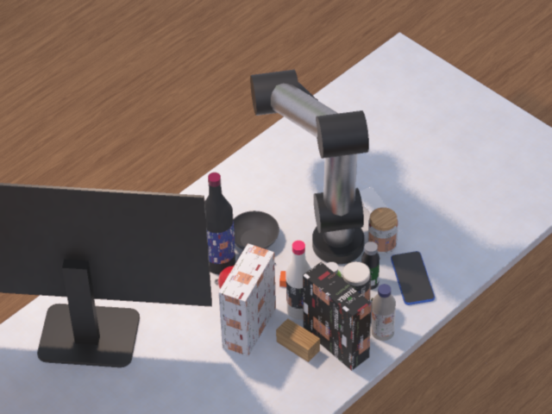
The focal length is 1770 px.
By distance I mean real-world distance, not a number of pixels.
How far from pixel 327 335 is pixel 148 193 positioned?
59.0 centimetres

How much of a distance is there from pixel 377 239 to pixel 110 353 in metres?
0.69

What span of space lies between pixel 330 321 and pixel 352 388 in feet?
0.53

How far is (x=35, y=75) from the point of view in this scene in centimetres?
558.8

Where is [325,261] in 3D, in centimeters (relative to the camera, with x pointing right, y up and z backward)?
(11.9, -13.1, -423.7)

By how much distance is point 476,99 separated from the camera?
4.60 metres

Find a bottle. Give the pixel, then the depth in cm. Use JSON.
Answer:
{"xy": [219, 227], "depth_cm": 409.6}

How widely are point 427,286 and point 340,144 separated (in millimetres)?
476

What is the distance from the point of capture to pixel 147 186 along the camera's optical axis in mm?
5259

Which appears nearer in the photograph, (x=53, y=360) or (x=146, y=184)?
(x=53, y=360)

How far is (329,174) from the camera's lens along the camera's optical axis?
4.03 m

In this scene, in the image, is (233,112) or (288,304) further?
(233,112)

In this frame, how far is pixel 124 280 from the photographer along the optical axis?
3.93 metres

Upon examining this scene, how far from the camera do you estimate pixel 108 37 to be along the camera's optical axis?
5699mm

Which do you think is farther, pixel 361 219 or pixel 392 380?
pixel 392 380

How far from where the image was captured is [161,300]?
397.2cm

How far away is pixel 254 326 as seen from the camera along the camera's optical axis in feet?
13.20

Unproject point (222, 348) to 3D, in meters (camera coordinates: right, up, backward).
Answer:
(-0.124, -0.326, -4.074)
